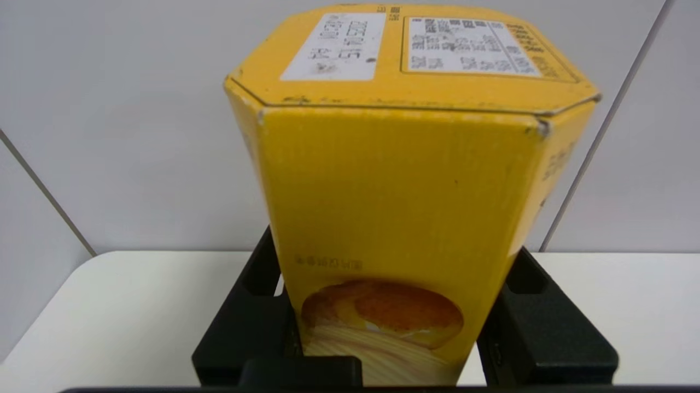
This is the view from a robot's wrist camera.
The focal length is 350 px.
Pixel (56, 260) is 1.8 cm above the tabletop.
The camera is 24.6 cm above the tabletop.
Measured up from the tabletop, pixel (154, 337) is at 0.0 cm.
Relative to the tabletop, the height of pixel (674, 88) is 15.7 cm.
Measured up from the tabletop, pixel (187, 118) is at 13.5 cm.
